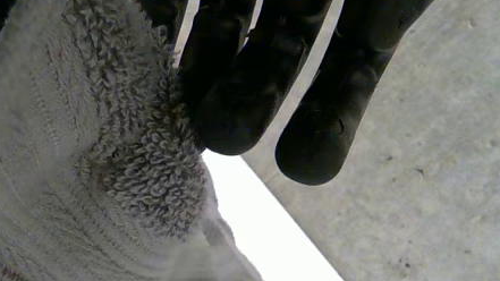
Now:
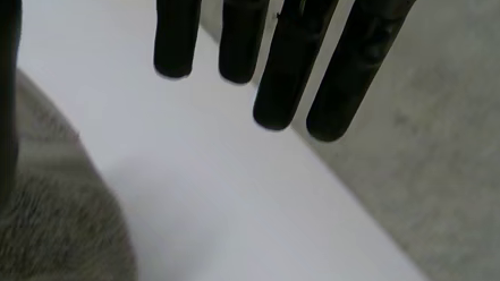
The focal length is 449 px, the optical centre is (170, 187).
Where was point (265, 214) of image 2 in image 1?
out of view
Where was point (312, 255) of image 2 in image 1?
out of view
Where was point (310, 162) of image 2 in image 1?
out of view
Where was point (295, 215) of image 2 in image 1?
out of view
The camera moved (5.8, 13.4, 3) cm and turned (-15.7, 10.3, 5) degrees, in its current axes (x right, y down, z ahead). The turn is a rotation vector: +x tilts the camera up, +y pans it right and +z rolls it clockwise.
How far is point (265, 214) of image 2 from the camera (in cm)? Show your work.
In image 1: out of view, so can't triangulate
Depth by eye: about 47.9 cm
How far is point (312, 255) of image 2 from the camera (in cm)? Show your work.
In image 1: out of view, so can't triangulate
Depth by eye: about 47.9 cm
